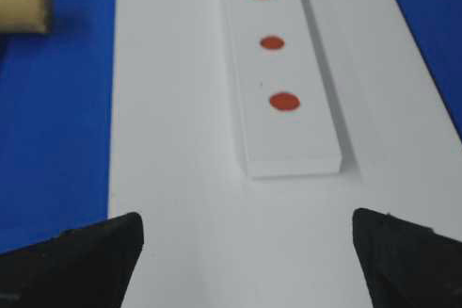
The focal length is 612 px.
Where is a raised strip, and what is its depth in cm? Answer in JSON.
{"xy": [293, 151], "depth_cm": 36.3}
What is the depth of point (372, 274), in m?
0.142
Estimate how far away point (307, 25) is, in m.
0.442
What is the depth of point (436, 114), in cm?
41.5
